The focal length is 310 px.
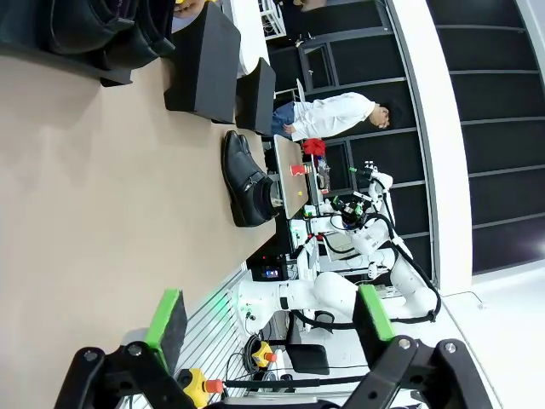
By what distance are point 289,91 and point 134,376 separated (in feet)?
16.07

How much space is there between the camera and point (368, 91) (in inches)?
169.96

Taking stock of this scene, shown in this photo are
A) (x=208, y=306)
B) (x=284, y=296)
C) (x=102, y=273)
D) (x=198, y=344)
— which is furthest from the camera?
(x=284, y=296)

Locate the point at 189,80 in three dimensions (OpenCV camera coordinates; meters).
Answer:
(-0.159, -0.247, 0.544)

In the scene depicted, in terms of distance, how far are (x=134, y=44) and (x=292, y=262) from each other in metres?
2.04

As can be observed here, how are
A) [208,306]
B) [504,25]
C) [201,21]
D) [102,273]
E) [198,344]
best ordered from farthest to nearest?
1. [504,25]
2. [208,306]
3. [198,344]
4. [201,21]
5. [102,273]

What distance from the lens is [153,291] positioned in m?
0.45

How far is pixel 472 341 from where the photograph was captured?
9.191 feet

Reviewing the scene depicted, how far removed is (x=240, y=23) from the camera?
1173 millimetres

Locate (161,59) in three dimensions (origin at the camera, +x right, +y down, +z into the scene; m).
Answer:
(-0.225, -0.305, 0.551)

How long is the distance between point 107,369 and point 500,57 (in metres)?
5.23

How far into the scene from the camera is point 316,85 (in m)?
4.62

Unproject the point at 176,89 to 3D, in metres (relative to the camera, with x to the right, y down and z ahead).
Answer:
(-0.186, -0.233, 0.554)

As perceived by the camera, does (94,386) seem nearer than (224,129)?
Yes

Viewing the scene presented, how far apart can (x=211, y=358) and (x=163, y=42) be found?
847mm

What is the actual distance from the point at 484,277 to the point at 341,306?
429.7 centimetres

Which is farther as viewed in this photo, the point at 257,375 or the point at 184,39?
the point at 257,375

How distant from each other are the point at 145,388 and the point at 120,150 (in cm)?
41.4

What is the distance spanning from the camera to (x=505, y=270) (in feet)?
12.42

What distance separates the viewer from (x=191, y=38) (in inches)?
20.94

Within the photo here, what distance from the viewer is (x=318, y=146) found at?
14.598 feet

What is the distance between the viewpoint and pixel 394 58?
4.12 m

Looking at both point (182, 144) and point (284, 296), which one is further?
point (284, 296)
